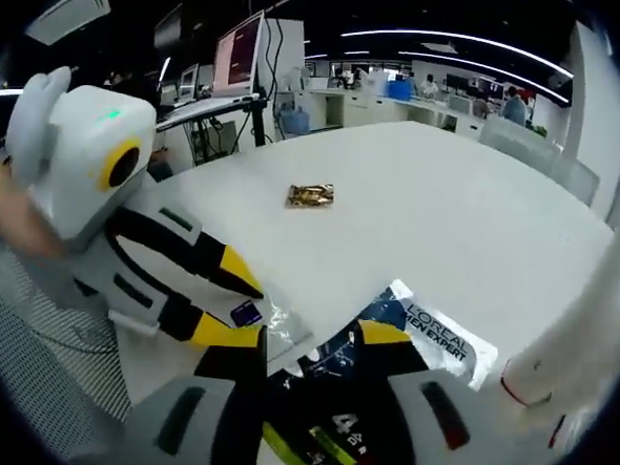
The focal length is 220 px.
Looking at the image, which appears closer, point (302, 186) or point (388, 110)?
point (302, 186)

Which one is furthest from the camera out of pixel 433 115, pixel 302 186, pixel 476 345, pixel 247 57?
pixel 433 115

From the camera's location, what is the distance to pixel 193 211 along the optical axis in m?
0.293

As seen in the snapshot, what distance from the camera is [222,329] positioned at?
4.69 inches

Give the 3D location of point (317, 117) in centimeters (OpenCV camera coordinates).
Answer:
(12.7, -186.8, 323.5)

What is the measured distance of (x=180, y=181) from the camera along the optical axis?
1.282 ft

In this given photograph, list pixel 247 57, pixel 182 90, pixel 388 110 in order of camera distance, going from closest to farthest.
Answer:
pixel 247 57 < pixel 182 90 < pixel 388 110

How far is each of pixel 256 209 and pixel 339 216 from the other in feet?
0.360

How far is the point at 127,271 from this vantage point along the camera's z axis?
9.1 cm

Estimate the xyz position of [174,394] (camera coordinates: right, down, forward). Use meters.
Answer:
(-0.044, 0.054, 0.048)

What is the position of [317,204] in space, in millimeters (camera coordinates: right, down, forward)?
(10, -37, 288)

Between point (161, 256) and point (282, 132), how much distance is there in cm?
340.2

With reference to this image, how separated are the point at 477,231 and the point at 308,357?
0.256 meters

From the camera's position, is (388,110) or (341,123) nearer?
(388,110)

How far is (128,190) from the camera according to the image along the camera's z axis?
98mm

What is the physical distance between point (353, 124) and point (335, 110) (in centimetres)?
76.8

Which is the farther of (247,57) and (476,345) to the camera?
(247,57)

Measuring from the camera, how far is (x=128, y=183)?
93mm

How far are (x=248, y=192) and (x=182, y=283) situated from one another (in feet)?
0.592

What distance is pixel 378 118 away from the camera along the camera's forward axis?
7.407 feet

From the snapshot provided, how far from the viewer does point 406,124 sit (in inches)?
30.91

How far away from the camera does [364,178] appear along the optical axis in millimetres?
347

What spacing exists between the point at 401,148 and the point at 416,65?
5562mm
